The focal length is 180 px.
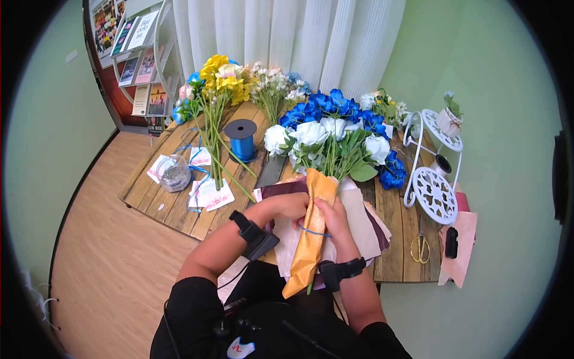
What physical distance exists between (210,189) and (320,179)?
28.8 cm

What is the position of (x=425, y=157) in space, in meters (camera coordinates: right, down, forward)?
(0.619, -0.094, 0.647)

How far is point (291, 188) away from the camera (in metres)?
0.47

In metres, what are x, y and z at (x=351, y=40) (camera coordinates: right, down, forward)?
(0.277, -0.592, 0.591)

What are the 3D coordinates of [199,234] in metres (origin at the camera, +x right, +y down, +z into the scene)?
(-0.204, 0.132, 0.385)

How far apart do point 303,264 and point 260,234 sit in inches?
4.03

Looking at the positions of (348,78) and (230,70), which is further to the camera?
(348,78)

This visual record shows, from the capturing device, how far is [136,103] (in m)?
0.91

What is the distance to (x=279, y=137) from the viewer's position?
46.0 cm

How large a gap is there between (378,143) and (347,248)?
10.97 inches

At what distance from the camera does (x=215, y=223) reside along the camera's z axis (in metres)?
0.41

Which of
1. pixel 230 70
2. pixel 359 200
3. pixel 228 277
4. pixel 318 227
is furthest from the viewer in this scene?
pixel 228 277

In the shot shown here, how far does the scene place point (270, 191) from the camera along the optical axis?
1.482 ft

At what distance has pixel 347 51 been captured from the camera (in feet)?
2.12

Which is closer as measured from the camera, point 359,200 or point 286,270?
point 286,270

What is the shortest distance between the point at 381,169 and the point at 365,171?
0.334ft

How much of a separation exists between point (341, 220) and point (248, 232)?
0.603 ft

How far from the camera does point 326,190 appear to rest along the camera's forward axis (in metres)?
0.40

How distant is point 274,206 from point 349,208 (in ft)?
0.74

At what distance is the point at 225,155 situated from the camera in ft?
1.77

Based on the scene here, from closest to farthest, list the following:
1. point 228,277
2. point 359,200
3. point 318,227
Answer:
point 318,227 → point 359,200 → point 228,277

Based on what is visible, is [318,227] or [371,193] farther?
[371,193]

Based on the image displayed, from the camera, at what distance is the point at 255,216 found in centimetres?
32.1
